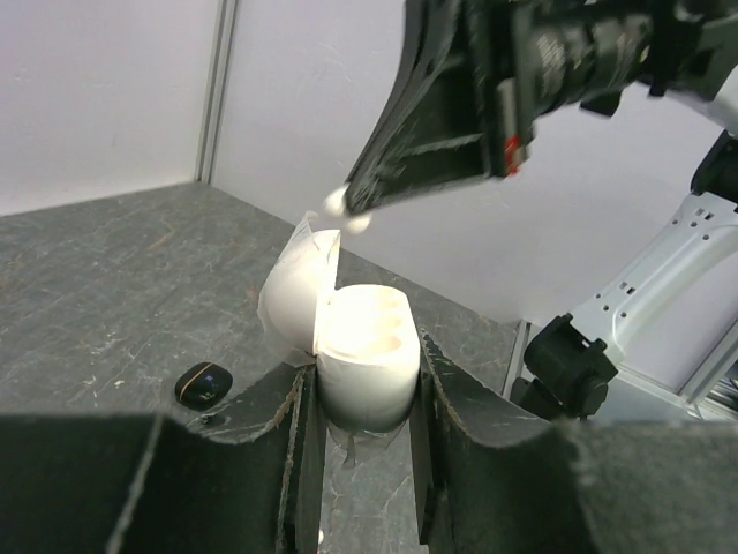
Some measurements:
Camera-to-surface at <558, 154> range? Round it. 72 centimetres
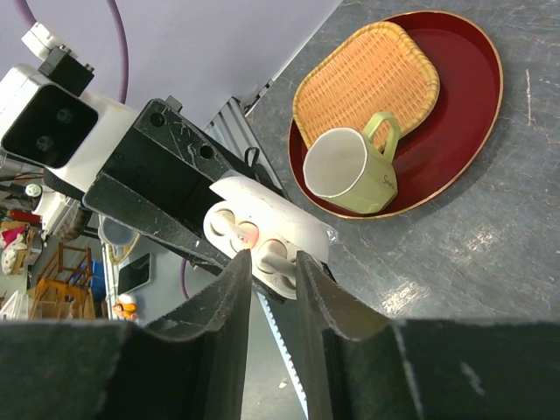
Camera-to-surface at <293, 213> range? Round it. 15 centimetres
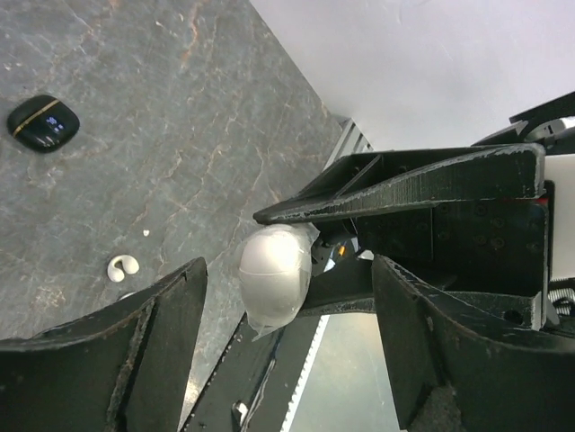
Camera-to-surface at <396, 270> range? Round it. 12 centimetres
